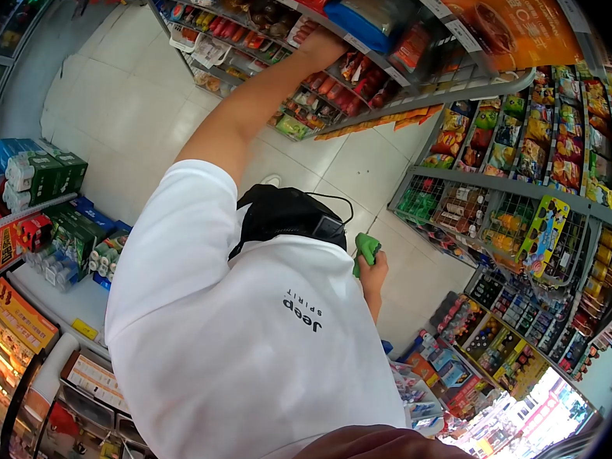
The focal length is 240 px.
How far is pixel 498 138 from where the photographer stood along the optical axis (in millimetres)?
989

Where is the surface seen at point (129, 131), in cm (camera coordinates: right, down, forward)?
(-114.8, -65.9, 115.2)

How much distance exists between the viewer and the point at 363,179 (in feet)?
5.13

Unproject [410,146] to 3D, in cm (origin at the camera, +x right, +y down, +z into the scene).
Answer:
(75.3, -59.3, 151.6)

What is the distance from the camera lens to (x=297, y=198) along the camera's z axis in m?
0.48

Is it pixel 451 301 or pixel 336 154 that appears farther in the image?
pixel 451 301

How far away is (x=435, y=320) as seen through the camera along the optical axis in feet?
6.73

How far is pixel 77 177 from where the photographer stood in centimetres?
96.4

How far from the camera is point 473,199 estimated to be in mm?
1002

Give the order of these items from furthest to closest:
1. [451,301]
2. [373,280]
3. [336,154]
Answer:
[451,301], [336,154], [373,280]

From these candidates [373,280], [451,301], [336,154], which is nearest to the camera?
[373,280]

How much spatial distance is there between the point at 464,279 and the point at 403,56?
2478mm

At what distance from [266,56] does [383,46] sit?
38.1 cm

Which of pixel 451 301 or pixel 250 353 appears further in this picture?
pixel 451 301

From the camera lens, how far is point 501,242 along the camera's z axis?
29.83 inches

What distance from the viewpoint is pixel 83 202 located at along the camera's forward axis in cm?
103.5

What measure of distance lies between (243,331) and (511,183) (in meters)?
1.29

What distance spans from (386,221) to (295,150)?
0.83 m

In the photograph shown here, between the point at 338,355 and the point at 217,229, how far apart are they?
166mm

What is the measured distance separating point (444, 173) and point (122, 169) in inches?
82.58

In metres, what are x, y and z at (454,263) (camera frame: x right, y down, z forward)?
(1.402, 0.314, 1.925)

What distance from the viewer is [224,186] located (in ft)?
0.74
